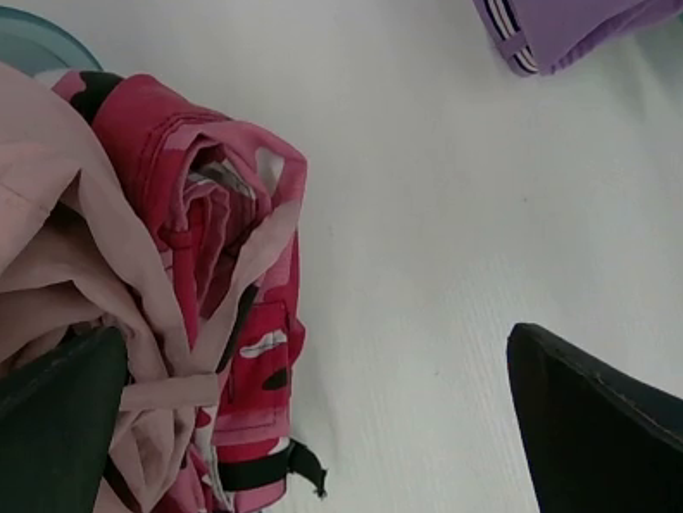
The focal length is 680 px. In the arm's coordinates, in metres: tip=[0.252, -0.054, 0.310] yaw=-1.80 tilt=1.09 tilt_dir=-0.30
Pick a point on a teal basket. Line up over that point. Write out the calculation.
Teal basket: pixel (7, 35)
Where the gripper would land: (268, 373)
Gap right in the image ≈ -0.148 m
Gap up in the image ≈ 0.186 m
Image right, in the arm's axes = (cos(yaw), sin(yaw)) = (cos(-1.80), sin(-1.80)) = (-0.227, -0.974)
Image up, in the arm's axes = (-sin(yaw), cos(yaw)) = (0.974, -0.227)
Move = gap right × image right + gap up × image up = -0.148 × (-0.227, -0.974) + 0.186 × (0.974, -0.227) = (0.215, 0.102) m
Target = tip + move = (0.252, -0.054) + (0.215, 0.102) = (0.467, 0.048) m
Length of the move = √(0.215² + 0.102²) = 0.238 m
Lined up already (within 0.02 m)? 0.238 ≥ 0.02, so no
